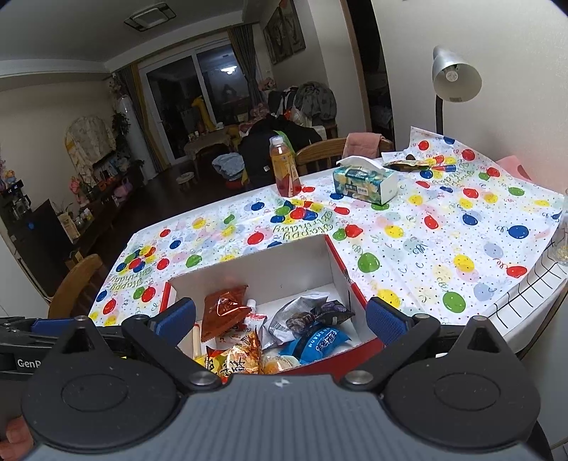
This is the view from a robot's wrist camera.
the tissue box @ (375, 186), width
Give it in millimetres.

~84 millimetres.

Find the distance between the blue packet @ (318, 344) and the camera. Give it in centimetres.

~33.3 centimetres.

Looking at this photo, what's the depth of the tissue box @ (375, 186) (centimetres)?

~61.8 centimetres.

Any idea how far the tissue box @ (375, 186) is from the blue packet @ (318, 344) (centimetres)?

~43.2 centimetres.

